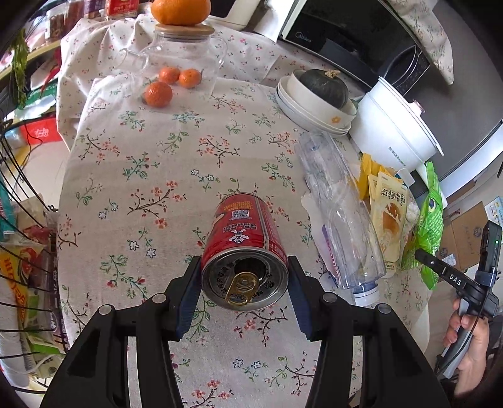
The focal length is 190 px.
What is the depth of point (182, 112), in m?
0.241
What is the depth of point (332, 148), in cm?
21.6
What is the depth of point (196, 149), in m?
0.220
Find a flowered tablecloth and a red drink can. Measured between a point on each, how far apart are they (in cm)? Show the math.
Flowered tablecloth: at (151, 176), depth ≈ 18.3 cm
Red drink can: at (245, 251), depth ≈ 9.3 cm
Difference in the image plane ≈ 11.5 cm
Depth difference = 18.3 - 9.3 = 9.0 cm
Straight-line distance = √(difference in the image plane² + depth difference²) = √(11.5² + 9.0²) = 14.6 cm
